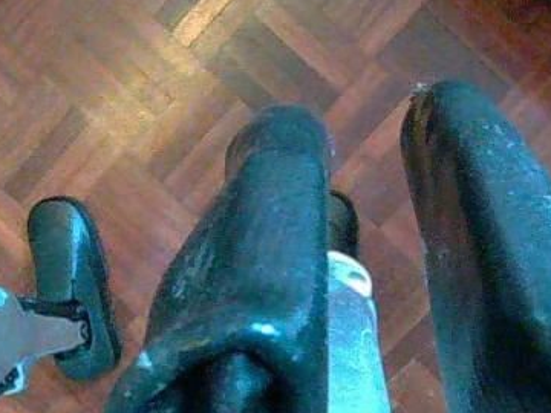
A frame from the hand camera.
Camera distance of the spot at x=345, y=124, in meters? 0.651
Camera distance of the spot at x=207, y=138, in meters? 0.674
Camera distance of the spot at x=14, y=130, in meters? 0.704
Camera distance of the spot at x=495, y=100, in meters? 0.620
